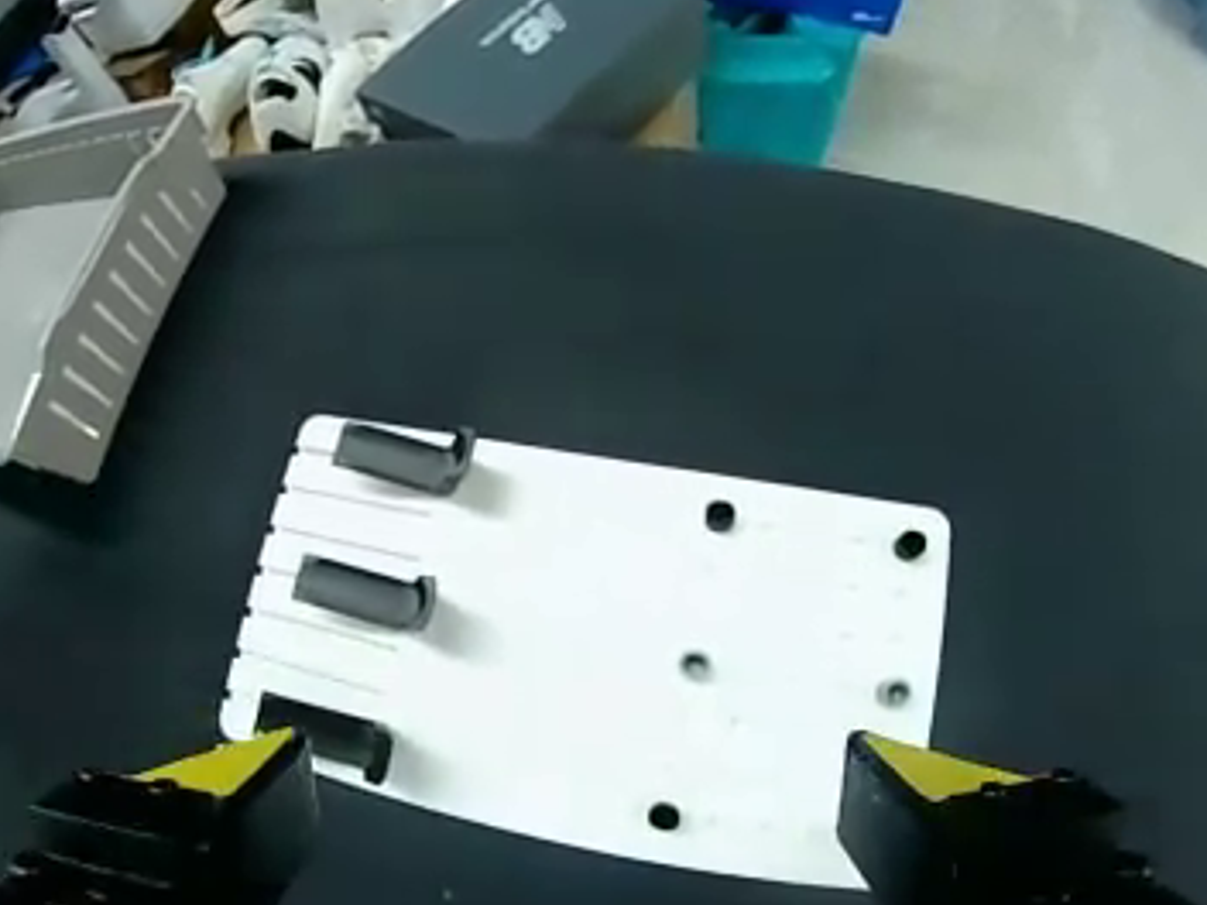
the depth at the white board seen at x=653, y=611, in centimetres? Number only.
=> 28.2
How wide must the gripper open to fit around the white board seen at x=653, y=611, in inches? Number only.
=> 6.3
